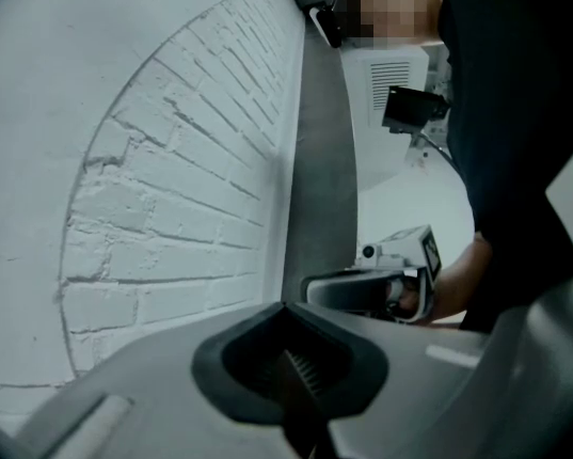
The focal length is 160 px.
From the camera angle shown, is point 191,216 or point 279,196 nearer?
point 191,216

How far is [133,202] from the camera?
15.2 centimetres

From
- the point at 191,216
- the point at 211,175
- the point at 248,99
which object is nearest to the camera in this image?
the point at 191,216

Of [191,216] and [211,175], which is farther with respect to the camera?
[211,175]

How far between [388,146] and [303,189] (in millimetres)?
2564

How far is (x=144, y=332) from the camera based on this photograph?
6.21 inches

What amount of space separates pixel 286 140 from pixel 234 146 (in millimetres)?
257

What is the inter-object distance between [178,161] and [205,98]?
0.14 meters

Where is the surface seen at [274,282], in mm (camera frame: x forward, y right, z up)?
(451, -33, -153)

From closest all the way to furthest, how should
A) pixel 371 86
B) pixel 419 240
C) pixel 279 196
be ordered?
pixel 419 240 → pixel 279 196 → pixel 371 86

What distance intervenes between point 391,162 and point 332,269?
3.12 metres

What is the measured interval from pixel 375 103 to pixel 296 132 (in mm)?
1664

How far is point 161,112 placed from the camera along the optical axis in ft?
0.53

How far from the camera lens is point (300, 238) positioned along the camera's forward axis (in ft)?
1.55

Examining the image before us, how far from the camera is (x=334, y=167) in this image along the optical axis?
46.5cm

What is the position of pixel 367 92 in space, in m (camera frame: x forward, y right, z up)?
(1.284, 0.876, 1.417)

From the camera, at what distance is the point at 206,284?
266 mm

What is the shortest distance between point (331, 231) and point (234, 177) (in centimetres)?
28.5

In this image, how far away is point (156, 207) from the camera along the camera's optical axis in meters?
0.18

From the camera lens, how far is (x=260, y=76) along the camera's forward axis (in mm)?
365

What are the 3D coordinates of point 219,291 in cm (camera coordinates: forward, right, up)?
(29.4, -13.2, -12.6)

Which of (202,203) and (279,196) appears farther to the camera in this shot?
(279,196)

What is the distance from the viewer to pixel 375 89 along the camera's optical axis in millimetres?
1213
